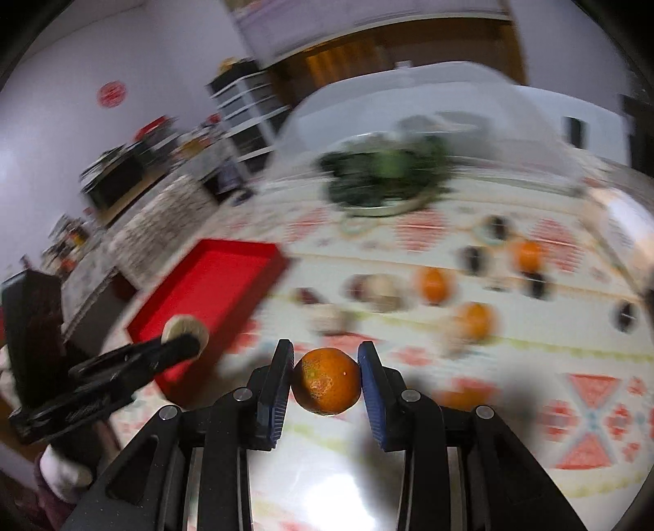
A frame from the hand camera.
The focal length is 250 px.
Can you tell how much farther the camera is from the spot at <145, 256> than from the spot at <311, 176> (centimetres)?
12.5
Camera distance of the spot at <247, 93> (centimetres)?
114.4
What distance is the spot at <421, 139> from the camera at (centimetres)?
32.7
